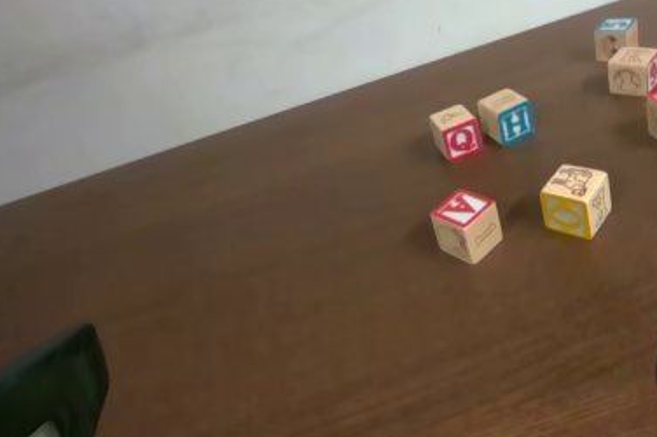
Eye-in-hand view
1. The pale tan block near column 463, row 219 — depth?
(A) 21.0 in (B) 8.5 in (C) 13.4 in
C
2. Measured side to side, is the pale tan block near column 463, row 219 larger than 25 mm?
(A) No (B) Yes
B
